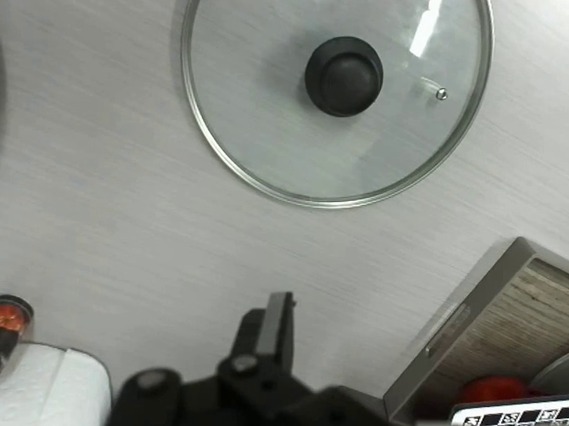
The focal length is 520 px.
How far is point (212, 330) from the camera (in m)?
0.549
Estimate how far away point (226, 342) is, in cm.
56.0
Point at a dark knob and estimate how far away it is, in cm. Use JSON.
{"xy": [345, 74], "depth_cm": 37.7}
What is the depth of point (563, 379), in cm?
59.3
